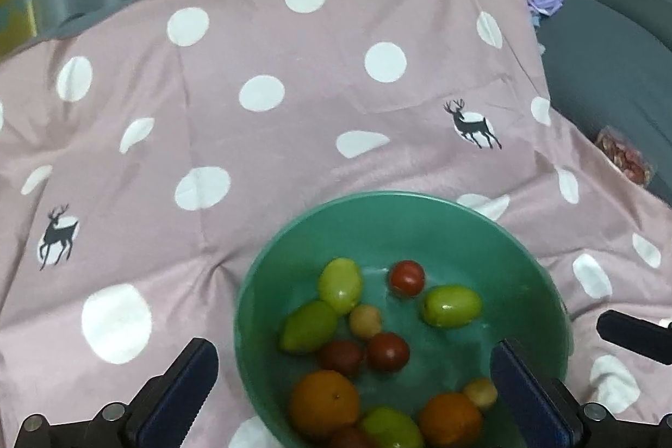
True or false: from the camera, it is false that the dark red tomato located at (408,276) is left of the small red packet located at (610,141)?
Answer: false
A lid slides in horizontally and hides the dark red tomato located at (408,276) only after hiding the small red packet located at (610,141). From which side of the image does it enter: right or left?
Answer: right
If the dark red tomato located at (408,276) gets picked up only if it is not farther from the camera than the small red packet located at (610,141), does the dark red tomato located at (408,276) get picked up?
Answer: yes
With view-space z negative in front of the camera, would the dark red tomato located at (408,276) or the small red packet located at (610,141) have a z of smaller magnitude? Answer the small red packet located at (610,141) or the dark red tomato located at (408,276).
Answer: the dark red tomato
